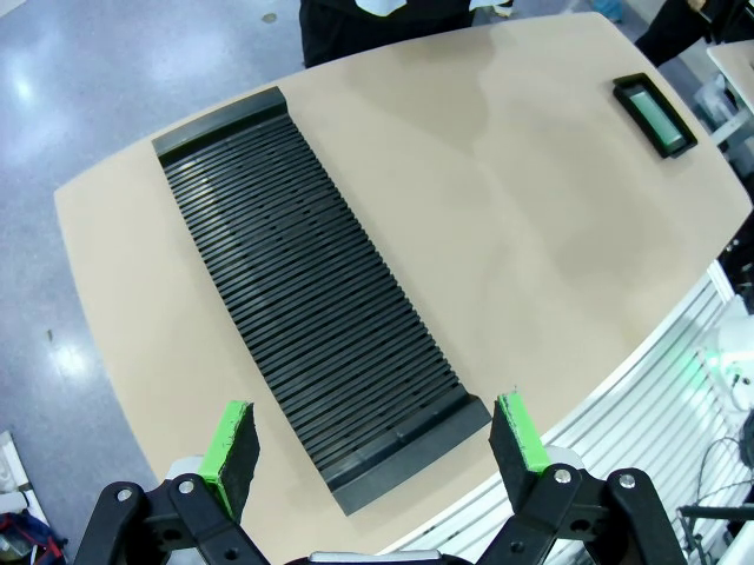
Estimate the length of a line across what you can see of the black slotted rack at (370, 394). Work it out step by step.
Actual span ~ 17.6 cm
Edge pixels: (240, 334), (375, 250)
Apparent span = sqrt((375 - 240)**2 + (334 - 250)**2) = 159 px
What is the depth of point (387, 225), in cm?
52.0
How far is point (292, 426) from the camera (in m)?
0.412
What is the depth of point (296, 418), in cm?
41.4
